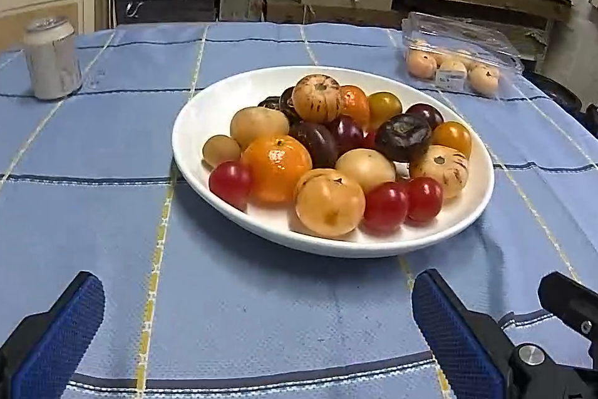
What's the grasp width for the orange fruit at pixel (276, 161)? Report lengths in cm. 4.1 cm.
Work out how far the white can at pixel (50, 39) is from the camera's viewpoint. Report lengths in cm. 36.6 cm.
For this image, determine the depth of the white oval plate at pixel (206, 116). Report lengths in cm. 32.9 cm.
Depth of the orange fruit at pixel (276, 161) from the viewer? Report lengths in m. 0.245 m.
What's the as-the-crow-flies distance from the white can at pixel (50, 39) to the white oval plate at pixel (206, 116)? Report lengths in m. 0.213 m.
